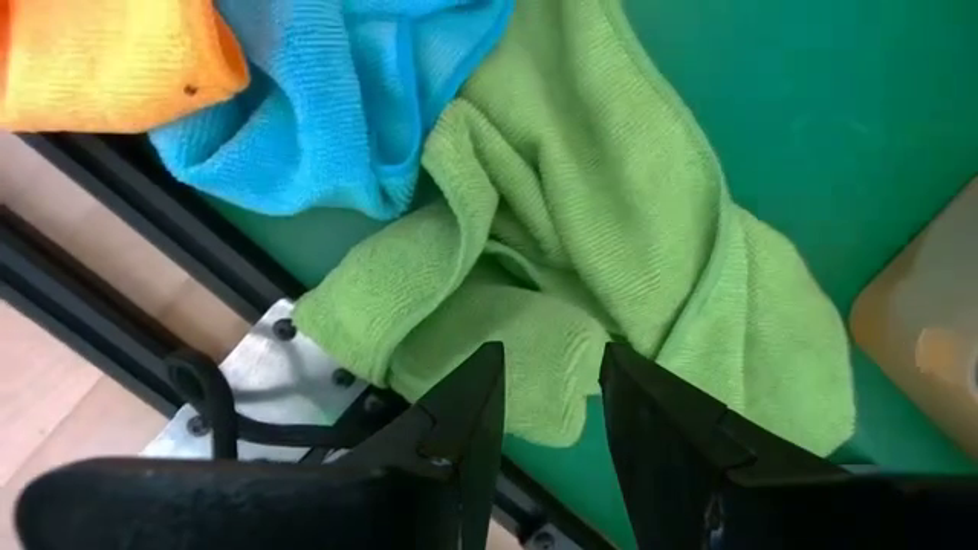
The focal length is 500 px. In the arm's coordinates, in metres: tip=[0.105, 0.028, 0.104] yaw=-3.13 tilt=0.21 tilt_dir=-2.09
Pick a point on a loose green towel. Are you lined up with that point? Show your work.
Loose green towel: at (613, 262)
Spot straight below the gripper: (501, 301)
Error right in the picture ≈ 0.042 m
Error up in the picture ≈ 0.014 m
Picture right, in the arm's axes = (cos(yaw), sin(yaw)) = (cos(-3.13), sin(-3.13)) = (-1.000, -0.012)
Picture up, in the arm's axes = (-sin(yaw), cos(yaw)) = (0.012, -1.000)
Move = error right × picture right + error up × picture up = 0.042 × (-1.000, -0.012) + 0.014 × (0.012, -1.000) = (-0.042, -0.015) m
New position = tip + move = (0.105, 0.028) + (-0.042, -0.015) = (0.063, 0.013) m
Length of the move = √((-0.042)² + (-0.015)²) = 0.045 m
Lined up (within 0.02 m)? 0.045 ≥ 0.02, so no
